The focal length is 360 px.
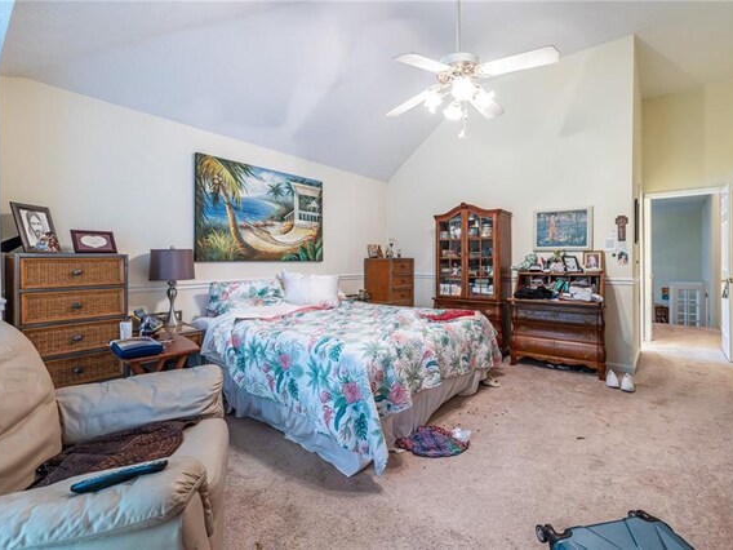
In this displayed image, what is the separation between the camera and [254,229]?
3.93m

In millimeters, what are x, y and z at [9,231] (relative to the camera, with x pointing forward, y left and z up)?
(2530, 2394, 291)

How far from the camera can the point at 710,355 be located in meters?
4.35

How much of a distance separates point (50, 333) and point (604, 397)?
411cm

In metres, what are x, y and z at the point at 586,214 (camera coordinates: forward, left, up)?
(3.99, -2.46, 0.67)

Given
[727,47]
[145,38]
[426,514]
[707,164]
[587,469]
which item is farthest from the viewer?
[707,164]

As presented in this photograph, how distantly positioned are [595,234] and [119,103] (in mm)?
4712

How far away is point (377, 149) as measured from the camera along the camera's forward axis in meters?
4.92

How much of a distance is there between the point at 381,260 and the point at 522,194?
197 cm

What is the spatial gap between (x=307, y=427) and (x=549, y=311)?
9.25 feet

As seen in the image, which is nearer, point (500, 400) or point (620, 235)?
point (500, 400)

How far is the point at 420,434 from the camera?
240 cm

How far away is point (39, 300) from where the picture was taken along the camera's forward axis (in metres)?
2.22

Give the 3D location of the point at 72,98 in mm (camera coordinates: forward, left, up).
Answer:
(2800, 2192, 1319)

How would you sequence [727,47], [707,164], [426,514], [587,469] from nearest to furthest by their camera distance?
[426,514], [587,469], [727,47], [707,164]

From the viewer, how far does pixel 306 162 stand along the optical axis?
448cm

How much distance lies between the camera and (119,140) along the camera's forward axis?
9.96 feet

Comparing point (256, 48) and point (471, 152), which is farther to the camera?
point (471, 152)

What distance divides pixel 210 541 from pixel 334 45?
3.64m

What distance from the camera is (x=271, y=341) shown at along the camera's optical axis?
246 cm

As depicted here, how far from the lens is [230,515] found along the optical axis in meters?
1.71

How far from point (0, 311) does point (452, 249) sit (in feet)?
13.6
